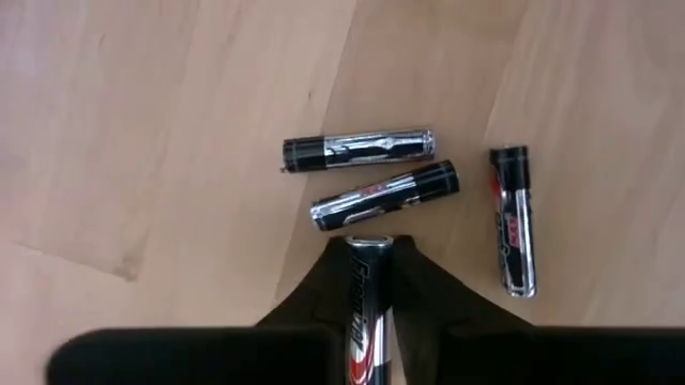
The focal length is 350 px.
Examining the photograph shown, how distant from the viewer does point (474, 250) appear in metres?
0.088

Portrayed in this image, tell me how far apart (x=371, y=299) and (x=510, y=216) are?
0.129 ft

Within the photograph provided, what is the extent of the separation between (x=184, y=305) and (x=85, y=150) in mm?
51

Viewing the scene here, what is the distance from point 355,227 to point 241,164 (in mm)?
34

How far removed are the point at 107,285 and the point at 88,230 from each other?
17mm

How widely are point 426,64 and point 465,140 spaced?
2.0 centimetres

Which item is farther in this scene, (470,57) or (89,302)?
(89,302)

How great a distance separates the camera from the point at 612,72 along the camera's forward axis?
0.253ft

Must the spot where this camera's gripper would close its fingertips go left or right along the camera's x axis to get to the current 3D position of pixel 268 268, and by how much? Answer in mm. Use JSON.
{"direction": "left", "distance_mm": 31}

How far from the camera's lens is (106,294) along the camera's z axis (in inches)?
3.97

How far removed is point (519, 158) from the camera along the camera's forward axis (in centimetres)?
8.0

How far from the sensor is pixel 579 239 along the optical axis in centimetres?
8.4

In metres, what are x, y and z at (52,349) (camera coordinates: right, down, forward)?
(-0.091, 0.047, 0.106)

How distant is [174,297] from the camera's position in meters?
0.099

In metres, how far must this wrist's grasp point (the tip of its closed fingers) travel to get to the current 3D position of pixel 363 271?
0.024

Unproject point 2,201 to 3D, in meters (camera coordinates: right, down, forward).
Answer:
(-0.099, 0.002, 0.099)

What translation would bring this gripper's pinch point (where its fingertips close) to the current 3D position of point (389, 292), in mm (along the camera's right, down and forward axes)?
(1, 6, -19)

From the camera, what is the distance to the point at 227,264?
0.095 metres

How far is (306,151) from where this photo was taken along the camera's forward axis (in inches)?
3.32

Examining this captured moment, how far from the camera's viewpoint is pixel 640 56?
0.249ft

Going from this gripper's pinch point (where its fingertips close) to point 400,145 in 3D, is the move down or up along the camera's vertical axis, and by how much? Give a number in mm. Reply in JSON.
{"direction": "up", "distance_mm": 31}

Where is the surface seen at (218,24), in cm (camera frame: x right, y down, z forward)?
(-3.1, -4.2, 8.4)

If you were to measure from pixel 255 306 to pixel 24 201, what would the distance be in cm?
7.3

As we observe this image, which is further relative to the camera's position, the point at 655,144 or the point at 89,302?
the point at 89,302
